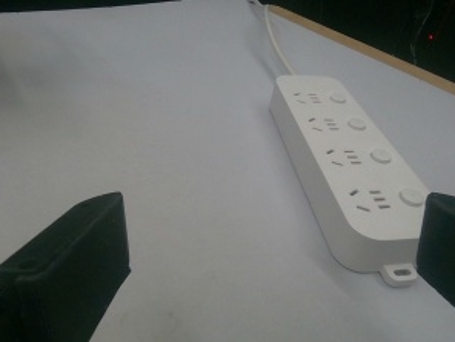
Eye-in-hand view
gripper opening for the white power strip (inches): 2.9
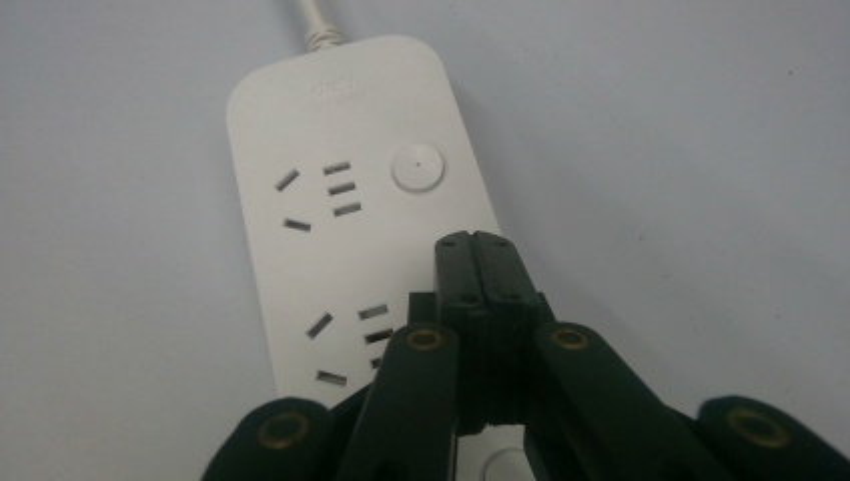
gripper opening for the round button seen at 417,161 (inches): 0.5
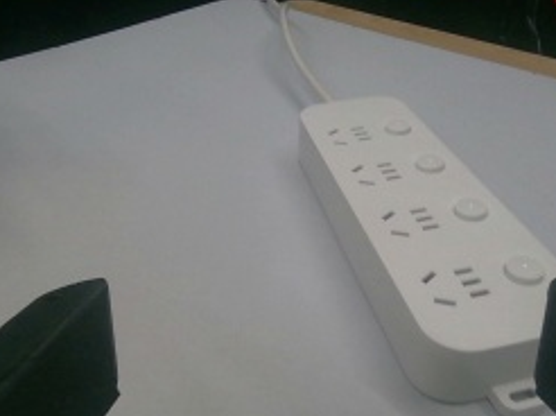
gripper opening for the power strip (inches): 2.8
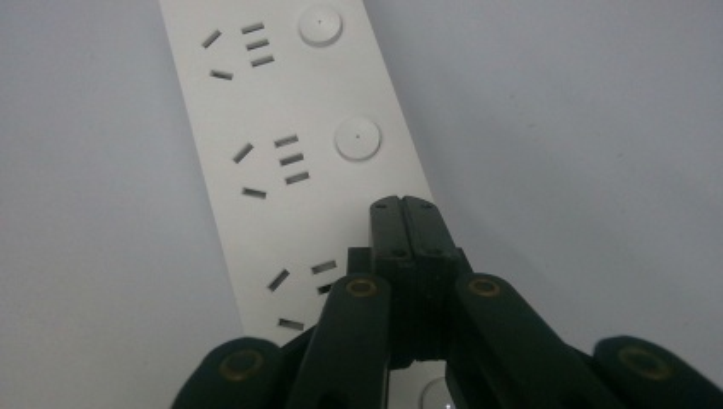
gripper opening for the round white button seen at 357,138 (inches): 0.6
